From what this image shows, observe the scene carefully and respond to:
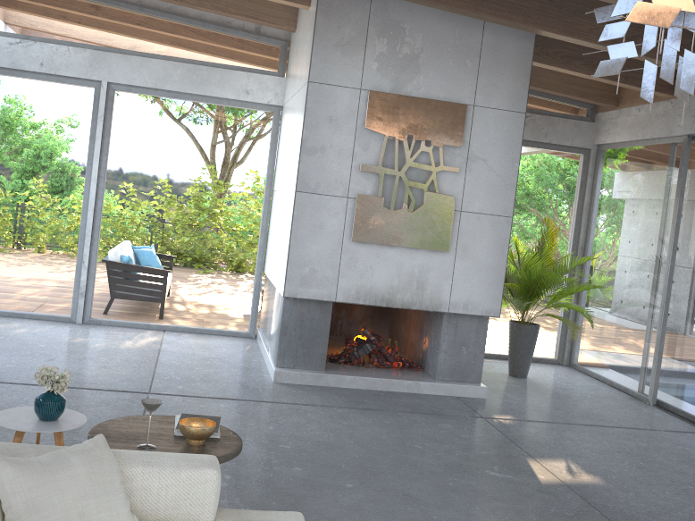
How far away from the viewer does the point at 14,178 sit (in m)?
8.55

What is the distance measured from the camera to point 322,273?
7.09 metres

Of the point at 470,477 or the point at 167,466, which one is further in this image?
the point at 470,477

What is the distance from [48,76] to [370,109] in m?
3.80

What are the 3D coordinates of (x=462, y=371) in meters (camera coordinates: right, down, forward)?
(1.08, 1.05, 7.55)

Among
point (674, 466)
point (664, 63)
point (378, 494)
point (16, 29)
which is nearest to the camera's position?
point (664, 63)

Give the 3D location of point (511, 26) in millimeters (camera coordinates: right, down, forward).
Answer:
(1389, -1984, 6679)

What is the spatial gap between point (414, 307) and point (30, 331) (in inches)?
154

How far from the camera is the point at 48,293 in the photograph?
343 inches

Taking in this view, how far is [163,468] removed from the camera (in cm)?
321

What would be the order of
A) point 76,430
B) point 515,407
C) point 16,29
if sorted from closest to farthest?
point 76,430 → point 515,407 → point 16,29

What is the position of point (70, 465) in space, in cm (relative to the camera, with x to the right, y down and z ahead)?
(-103, 76, 295)

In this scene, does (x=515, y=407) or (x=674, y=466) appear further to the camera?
(x=515, y=407)

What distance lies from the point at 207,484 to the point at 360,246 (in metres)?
4.09

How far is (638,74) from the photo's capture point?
314 inches

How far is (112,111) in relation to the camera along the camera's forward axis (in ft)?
28.3

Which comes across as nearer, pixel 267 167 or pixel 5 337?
pixel 5 337

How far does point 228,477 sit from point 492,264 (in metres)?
3.65

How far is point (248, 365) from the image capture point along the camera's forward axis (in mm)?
7676

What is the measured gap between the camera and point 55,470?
9.51 feet

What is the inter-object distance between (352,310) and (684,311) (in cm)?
357

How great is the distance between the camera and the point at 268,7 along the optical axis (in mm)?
8319

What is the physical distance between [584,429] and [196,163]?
4958mm
